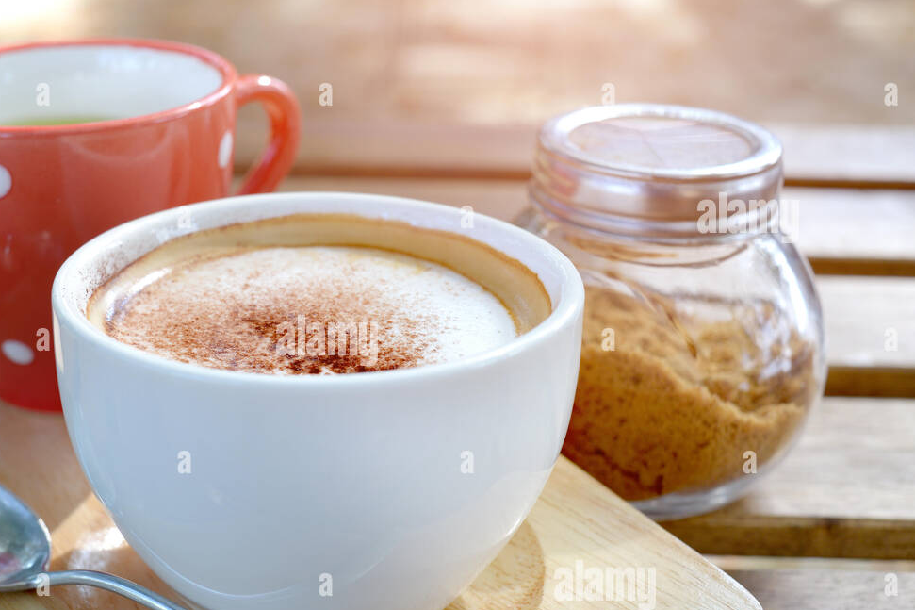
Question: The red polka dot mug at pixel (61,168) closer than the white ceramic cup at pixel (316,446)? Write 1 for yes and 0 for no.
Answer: 0

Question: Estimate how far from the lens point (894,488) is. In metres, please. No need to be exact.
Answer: Estimated at 0.38 m.

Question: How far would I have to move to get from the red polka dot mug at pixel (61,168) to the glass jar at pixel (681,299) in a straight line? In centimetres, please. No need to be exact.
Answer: Approximately 14 cm.

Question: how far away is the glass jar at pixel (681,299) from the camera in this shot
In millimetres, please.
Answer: 368 mm or so.

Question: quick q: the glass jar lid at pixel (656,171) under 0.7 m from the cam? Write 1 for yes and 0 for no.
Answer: 1

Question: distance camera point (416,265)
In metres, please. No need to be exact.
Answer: 0.36 m, roughly.

